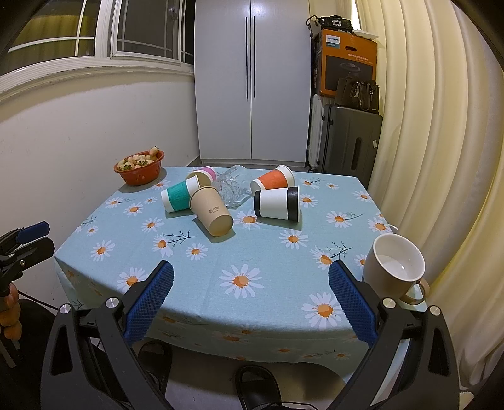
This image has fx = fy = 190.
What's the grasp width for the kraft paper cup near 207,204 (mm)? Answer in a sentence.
From the image, the width of the kraft paper cup near 207,204 is estimated at 54mm.
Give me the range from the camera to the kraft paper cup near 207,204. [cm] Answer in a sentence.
In camera coordinates, the kraft paper cup near 207,204 has a depth of 35.6cm.
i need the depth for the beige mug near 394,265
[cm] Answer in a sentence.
The camera sees the beige mug near 394,265 at a depth of 25.2cm.
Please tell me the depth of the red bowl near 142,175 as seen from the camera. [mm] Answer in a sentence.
Relative to the camera, the red bowl near 142,175 sits at a depth of 527mm.
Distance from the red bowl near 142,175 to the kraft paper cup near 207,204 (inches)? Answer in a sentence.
The kraft paper cup near 207,204 and the red bowl near 142,175 are 12.6in apart.
